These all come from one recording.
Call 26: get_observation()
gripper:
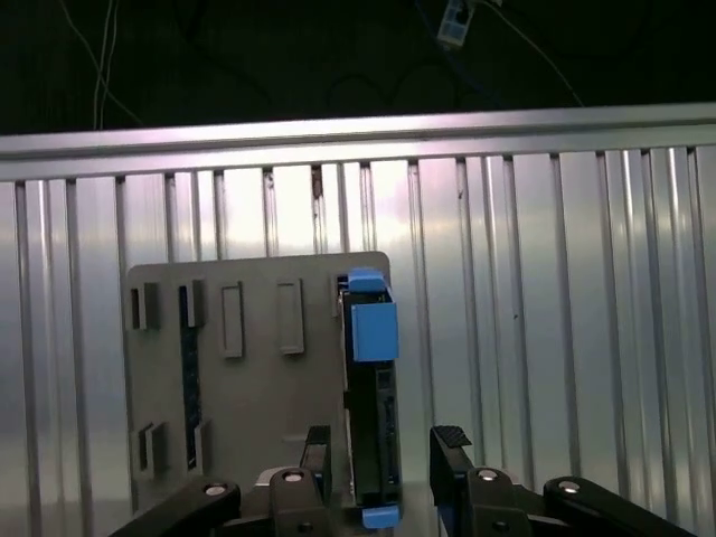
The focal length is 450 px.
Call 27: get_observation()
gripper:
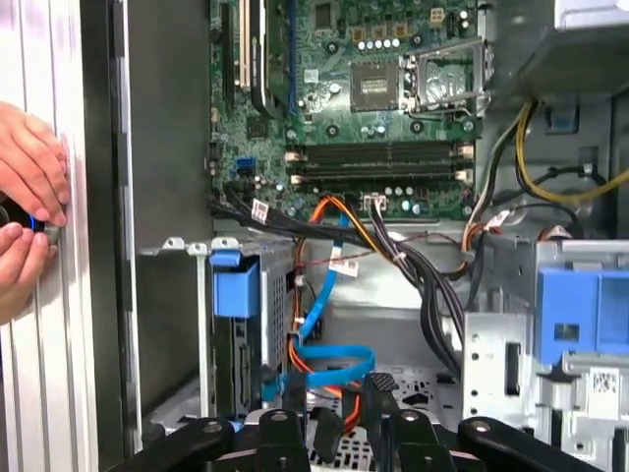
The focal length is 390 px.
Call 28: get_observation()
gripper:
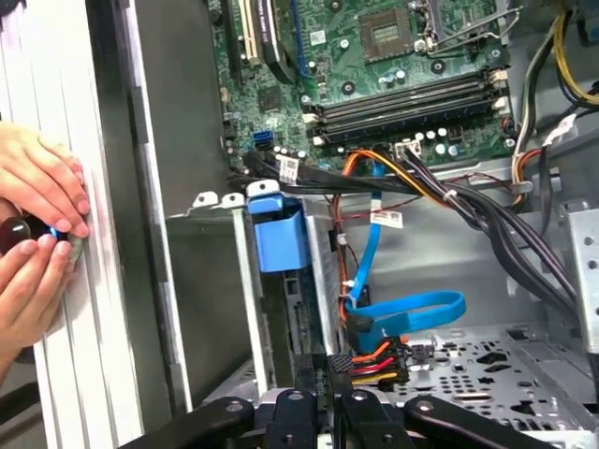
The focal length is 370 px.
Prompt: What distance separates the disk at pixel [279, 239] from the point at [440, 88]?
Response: 20.4 cm

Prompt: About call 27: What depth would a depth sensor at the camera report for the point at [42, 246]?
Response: 42.4 cm

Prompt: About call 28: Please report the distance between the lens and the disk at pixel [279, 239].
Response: 19.5 cm

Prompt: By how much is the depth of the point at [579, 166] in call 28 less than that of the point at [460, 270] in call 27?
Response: 10.9 cm

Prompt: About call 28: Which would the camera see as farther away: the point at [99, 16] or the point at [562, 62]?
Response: The point at [562, 62]

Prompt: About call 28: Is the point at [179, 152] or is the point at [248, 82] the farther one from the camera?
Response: The point at [248, 82]

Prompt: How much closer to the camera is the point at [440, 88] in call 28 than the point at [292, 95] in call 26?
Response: 89.4 cm

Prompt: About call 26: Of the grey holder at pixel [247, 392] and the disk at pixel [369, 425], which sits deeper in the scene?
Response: The grey holder

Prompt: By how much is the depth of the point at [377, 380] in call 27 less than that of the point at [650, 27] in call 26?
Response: 108.8 cm

